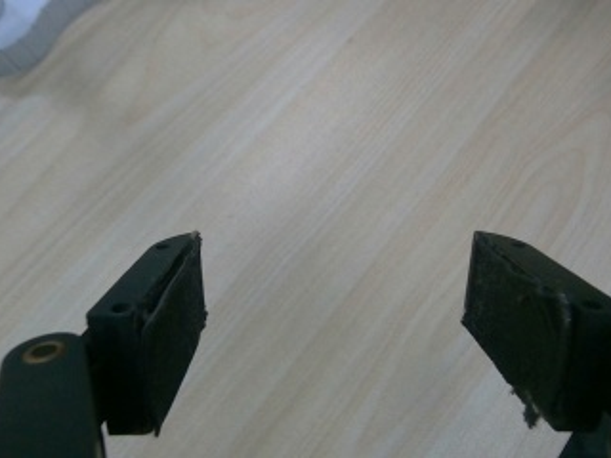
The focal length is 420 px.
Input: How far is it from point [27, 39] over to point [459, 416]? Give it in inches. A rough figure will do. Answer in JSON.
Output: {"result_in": 10}
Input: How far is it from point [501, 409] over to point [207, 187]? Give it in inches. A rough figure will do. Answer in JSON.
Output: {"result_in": 6}
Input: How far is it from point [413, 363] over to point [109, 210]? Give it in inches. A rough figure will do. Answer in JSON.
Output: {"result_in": 6}
